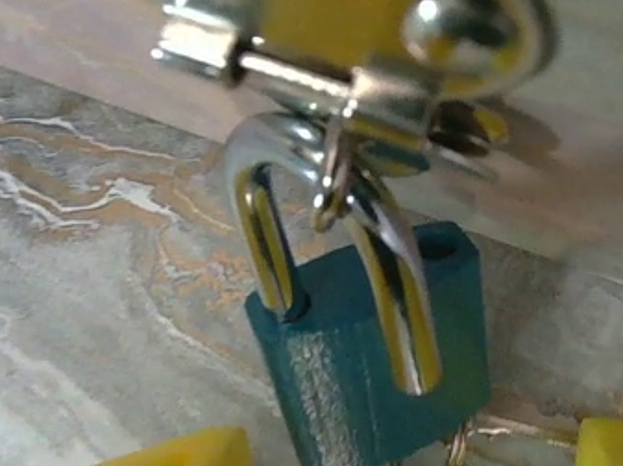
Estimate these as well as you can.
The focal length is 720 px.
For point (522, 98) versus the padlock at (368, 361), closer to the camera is point (522, 98).
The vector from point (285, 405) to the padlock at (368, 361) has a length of 1.3 cm.
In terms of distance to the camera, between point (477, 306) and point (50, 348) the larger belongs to point (50, 348).
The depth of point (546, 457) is 9.7 cm.
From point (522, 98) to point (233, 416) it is 6.6 cm.
